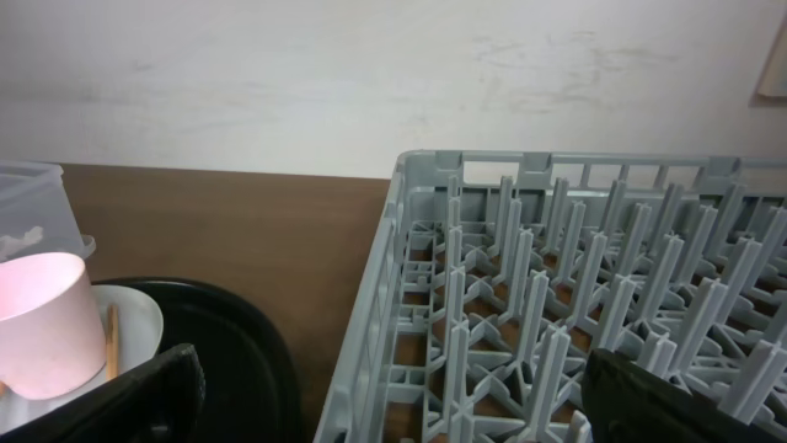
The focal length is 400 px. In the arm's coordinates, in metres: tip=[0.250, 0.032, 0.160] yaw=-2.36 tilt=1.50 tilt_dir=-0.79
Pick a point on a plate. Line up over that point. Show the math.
Plate: at (140, 319)
Going straight down, the gripper lands: below the picture
Offset right in the picture ~ -0.223 m
Offset up in the picture ~ 0.195 m
Picture right, in the arm's axes = (cos(yaw), sin(yaw)) = (cos(-2.36), sin(-2.36)) = (-0.710, -0.704)
Picture up, in the arm's axes = (-sin(yaw), cos(yaw)) = (0.704, -0.710)
Move = offset right * picture right + offset up * picture up = -0.223 * (-0.710, -0.704) + 0.195 * (0.704, -0.710) = (0.296, 0.019) m
Goal = tip + move = (0.250, 0.032) + (0.296, 0.019) = (0.546, 0.051) m
Length of the move = sqrt(0.296**2 + 0.019**2) = 0.297 m
Lined up before moving (within 0.02 m)? 0.297 >= 0.02, so no
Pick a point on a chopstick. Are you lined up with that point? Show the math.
Chopstick: at (113, 345)
Going straight down, the gripper lands: below the picture
Offset right in the picture ~ -0.224 m
Offset up in the picture ~ 0.160 m
Picture right, in the arm's axes = (cos(yaw), sin(yaw)) = (cos(-2.36), sin(-2.36)) = (-0.710, -0.704)
Picture up, in the arm's axes = (-sin(yaw), cos(yaw)) = (0.704, -0.710)
Move = offset right * picture right + offset up * picture up = -0.224 * (-0.710, -0.704) + 0.160 * (0.704, -0.710) = (0.272, 0.044) m
Goal = tip + move = (0.250, 0.032) + (0.272, 0.044) = (0.522, 0.076) m
Length of the move = sqrt(0.272**2 + 0.044**2) = 0.276 m
Lined up (within 0.02 m)? 0.276 >= 0.02, so no
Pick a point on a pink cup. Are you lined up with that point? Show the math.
Pink cup: at (53, 342)
Going straight down, the gripper lands: below the picture
Offset right in the picture ~ -0.221 m
Offset up in the picture ~ 0.119 m
Picture right, in the arm's axes = (cos(yaw), sin(yaw)) = (cos(-2.36), sin(-2.36)) = (-0.710, -0.704)
Picture up, in the arm's axes = (-sin(yaw), cos(yaw)) = (0.704, -0.710)
Move = offset right * picture right + offset up * picture up = -0.221 * (-0.710, -0.704) + 0.119 * (0.704, -0.710) = (0.241, 0.071) m
Goal = tip + move = (0.250, 0.032) + (0.241, 0.071) = (0.491, 0.103) m
Length of the move = sqrt(0.241**2 + 0.071**2) = 0.251 m
Lined up (within 0.02 m)? 0.251 >= 0.02, so no
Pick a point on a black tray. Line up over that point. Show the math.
Black tray: at (212, 320)
Going straight down, the gripper lands: below the picture
Offset right in the picture ~ -0.166 m
Offset up in the picture ~ 0.204 m
Picture right, in the arm's axes = (cos(yaw), sin(yaw)) = (cos(-2.36), sin(-2.36)) = (-0.710, -0.704)
Picture up, in the arm's axes = (-sin(yaw), cos(yaw)) = (0.704, -0.710)
Move = offset right * picture right + offset up * picture up = -0.166 * (-0.710, -0.704) + 0.204 * (0.704, -0.710) = (0.261, -0.028) m
Goal = tip + move = (0.250, 0.032) + (0.261, -0.028) = (0.511, 0.004) m
Length of the move = sqrt(0.261**2 + (-0.028)**2) = 0.262 m
Lined up before moving (within 0.02 m)? 0.262 >= 0.02, so no
